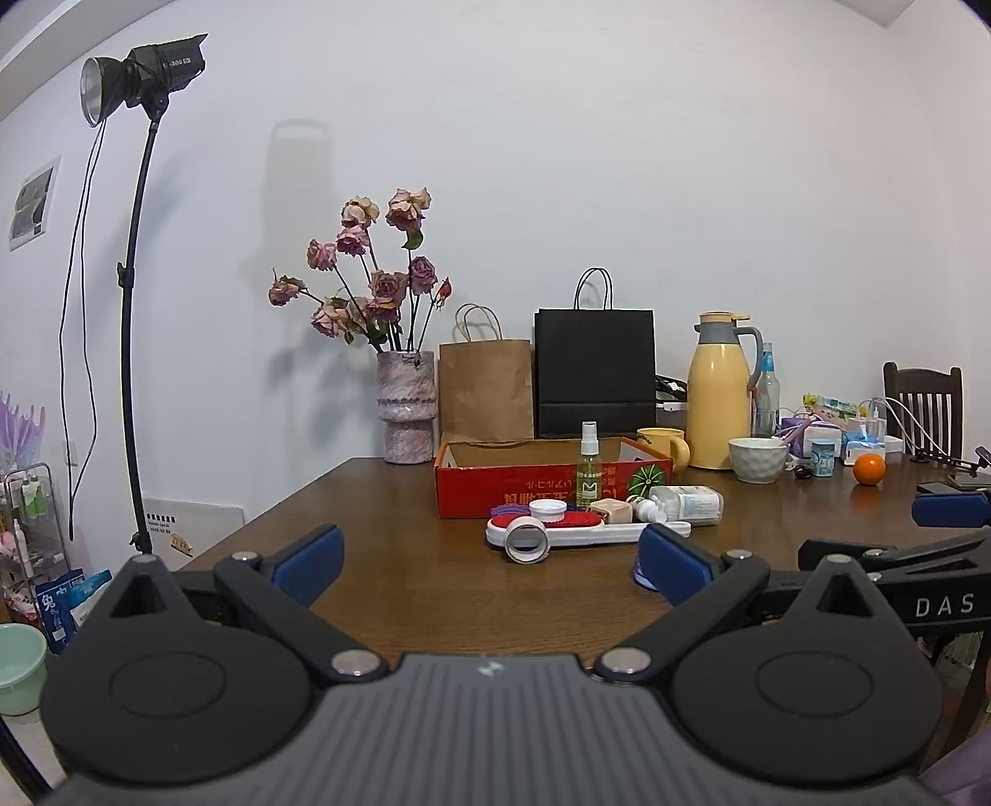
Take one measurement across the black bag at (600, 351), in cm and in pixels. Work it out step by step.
Real size ≈ 25.8 cm
Endpoints: (535, 353), (654, 351)
Size in the image = √((654 − 535)² + (353 − 351)²) = 119 px
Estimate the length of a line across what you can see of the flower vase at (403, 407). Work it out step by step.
Real size ≈ 12.6 cm
Endpoints: (377, 408), (436, 406)
Size in the image = √((436 − 377)² + (408 − 406)²) = 59 px
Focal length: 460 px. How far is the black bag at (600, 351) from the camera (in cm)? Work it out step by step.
Depth = focal length × real size ÷ size in the image = 460 × 25.8 ÷ 119 = 99.7 cm
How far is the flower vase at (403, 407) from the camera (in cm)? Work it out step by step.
Depth = focal length × real size ÷ size in the image = 460 × 12.6 ÷ 59 = 98.2 cm
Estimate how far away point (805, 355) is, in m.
1.048
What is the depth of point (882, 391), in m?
1.050
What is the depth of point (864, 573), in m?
0.070
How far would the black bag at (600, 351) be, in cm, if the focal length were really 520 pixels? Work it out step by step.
Depth = focal length × real size ÷ size in the image = 520 × 25.8 ÷ 119 = 112.7 cm
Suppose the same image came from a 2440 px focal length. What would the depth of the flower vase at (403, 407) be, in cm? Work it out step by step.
Depth = focal length × real size ÷ size in the image = 2440 × 12.6 ÷ 59 = 521.1 cm
